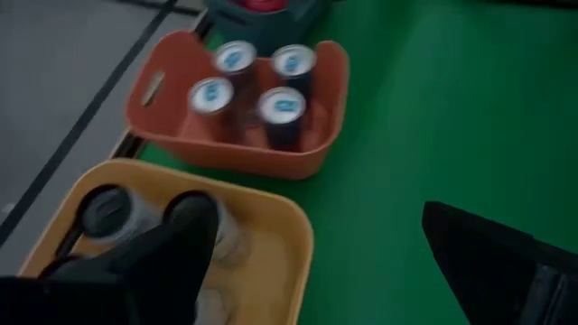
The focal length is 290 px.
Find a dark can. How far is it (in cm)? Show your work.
Pixel: (211, 90)
Edges: (195, 112), (232, 108)
Size in the image = √((232 − 195)² + (112 − 108)²) = 37 px
Real size ≈ 4.6 cm
Distance = focal length × real size ÷ size in the image = 290 × 4.6 ÷ 37 = 36.1 cm
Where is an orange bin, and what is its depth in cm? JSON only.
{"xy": [163, 122], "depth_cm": 44.8}
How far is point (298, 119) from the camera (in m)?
0.358
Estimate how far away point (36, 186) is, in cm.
147.7
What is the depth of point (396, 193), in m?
0.421
